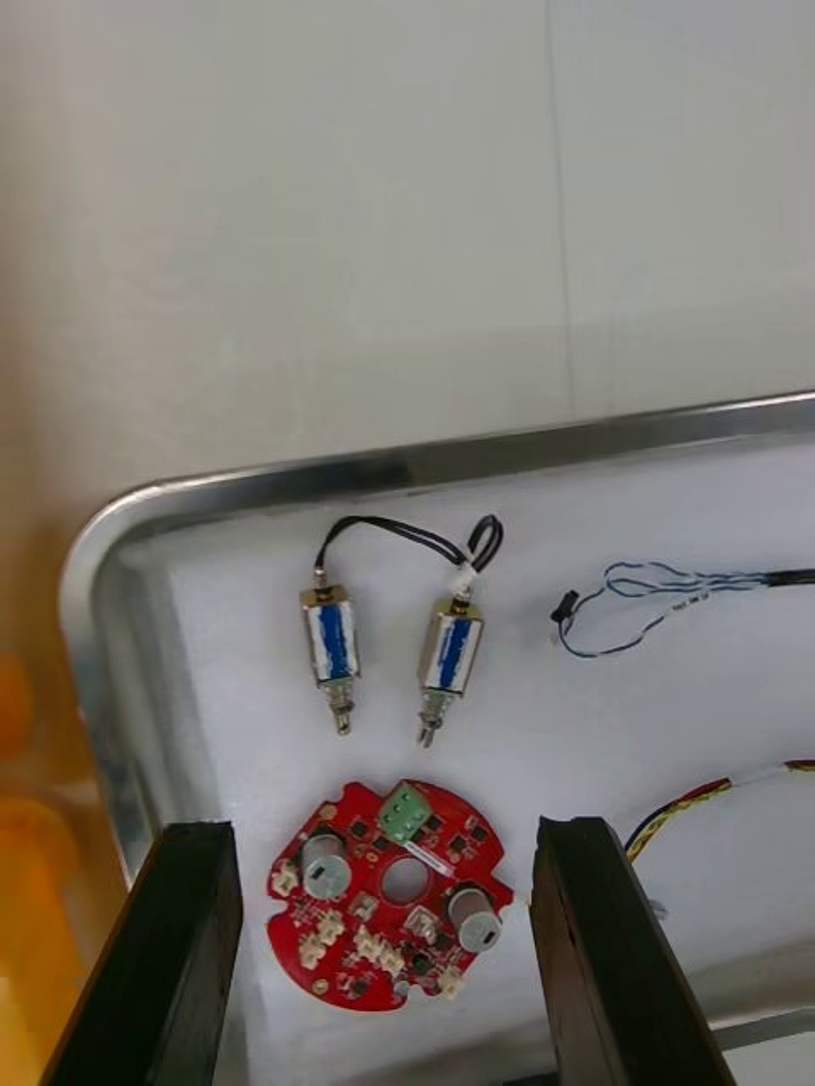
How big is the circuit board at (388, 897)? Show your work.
Real span ≈ 9.2 cm
Edge pixels: (314, 995), (463, 799)
Span in the image = √((463 − 314)² + (995 − 799)²) = 246 px
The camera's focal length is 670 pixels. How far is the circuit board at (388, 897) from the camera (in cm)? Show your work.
Depth = focal length × real span / span in the image = 670 × 9.2 / 246 = 25.1 cm
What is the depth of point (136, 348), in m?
0.208
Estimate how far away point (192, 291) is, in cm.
20.7
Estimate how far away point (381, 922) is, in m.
0.249
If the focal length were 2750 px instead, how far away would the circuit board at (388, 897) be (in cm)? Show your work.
Depth = focal length × real span / span in the image = 2750 × 9.2 / 246 = 102.8 cm
